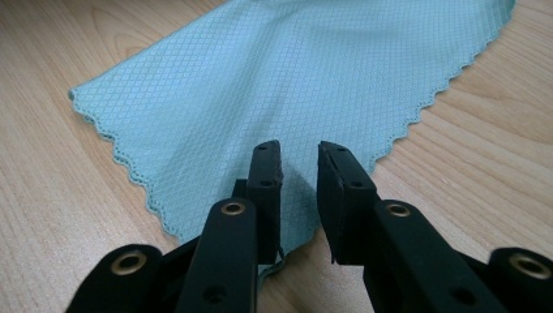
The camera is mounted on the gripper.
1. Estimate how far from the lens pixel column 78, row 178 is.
115 mm
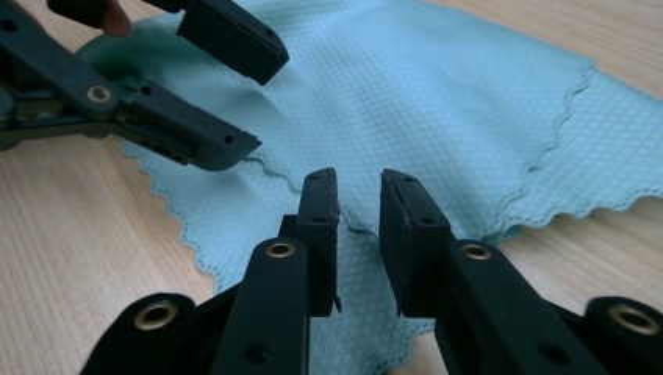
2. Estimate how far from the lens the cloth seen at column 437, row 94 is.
130 mm
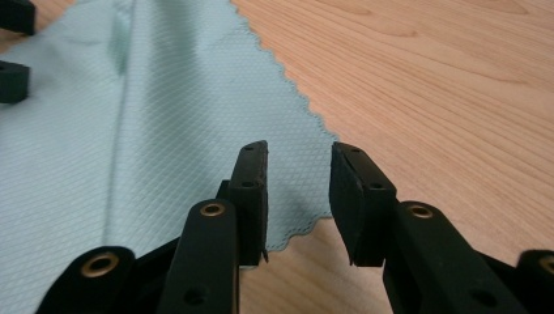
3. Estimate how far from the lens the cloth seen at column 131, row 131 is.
136 mm
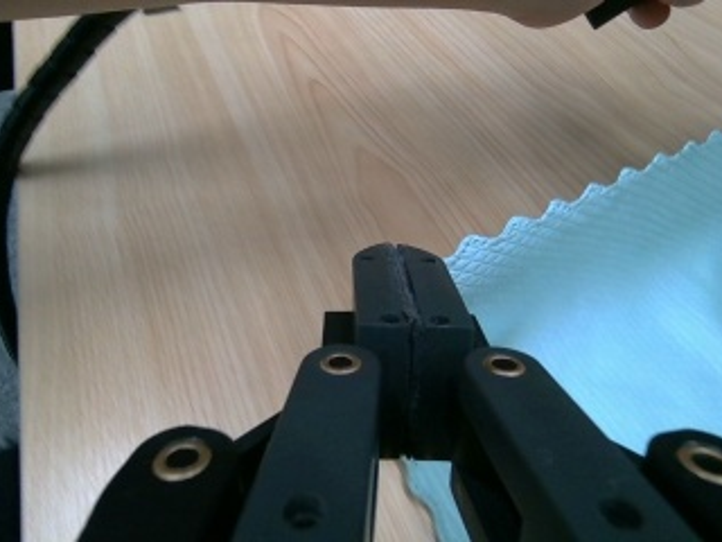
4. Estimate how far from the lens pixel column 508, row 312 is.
161 mm
